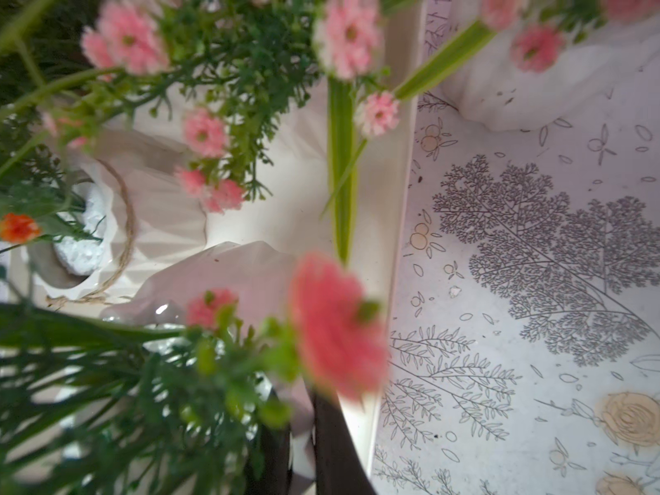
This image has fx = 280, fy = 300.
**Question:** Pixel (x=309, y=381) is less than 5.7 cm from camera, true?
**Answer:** No

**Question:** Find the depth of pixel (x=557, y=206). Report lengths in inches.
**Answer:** About 7.0 in.

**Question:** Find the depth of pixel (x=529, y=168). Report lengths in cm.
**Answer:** Looks like 18.1 cm.

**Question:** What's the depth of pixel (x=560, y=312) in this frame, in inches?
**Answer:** About 7.0 in from the camera.

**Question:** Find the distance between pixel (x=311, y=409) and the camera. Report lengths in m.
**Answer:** 0.086 m or so.

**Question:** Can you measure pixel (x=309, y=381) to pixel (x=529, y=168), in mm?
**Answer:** Best guess: 176 mm.

